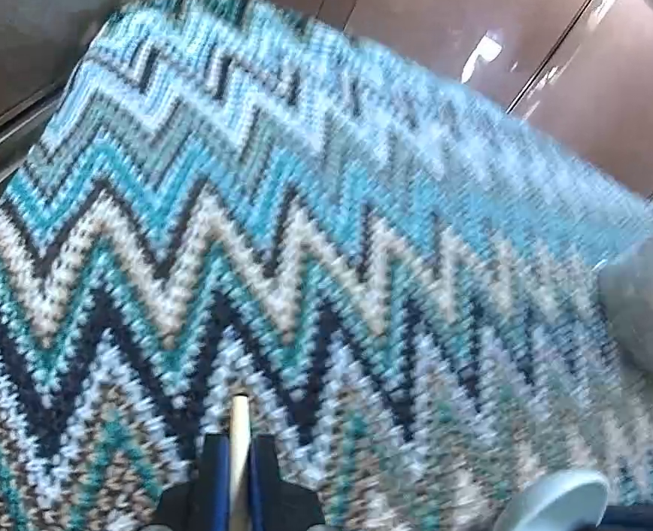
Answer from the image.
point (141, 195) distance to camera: 15.4 cm.
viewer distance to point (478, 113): 34.6 cm.
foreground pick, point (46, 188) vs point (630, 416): Point (46, 188).
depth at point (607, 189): 41.0 cm.
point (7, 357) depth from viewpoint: 10.4 cm.
